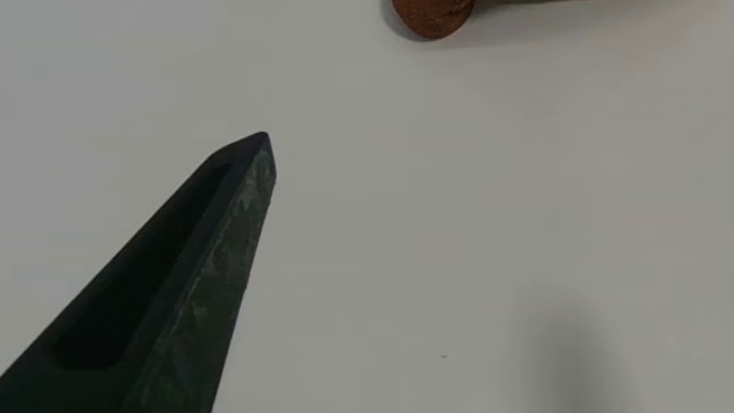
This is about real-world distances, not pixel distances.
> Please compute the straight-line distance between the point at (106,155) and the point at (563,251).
6.7 in
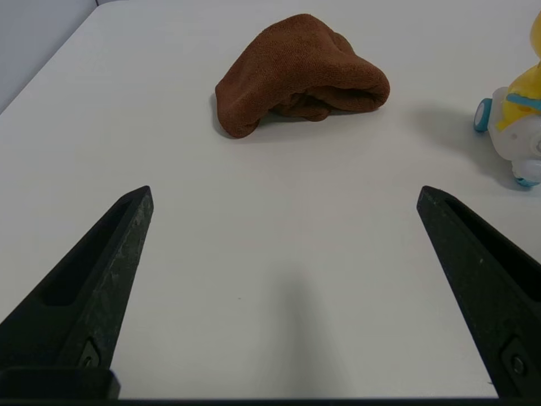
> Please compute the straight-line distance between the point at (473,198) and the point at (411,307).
3.9 in
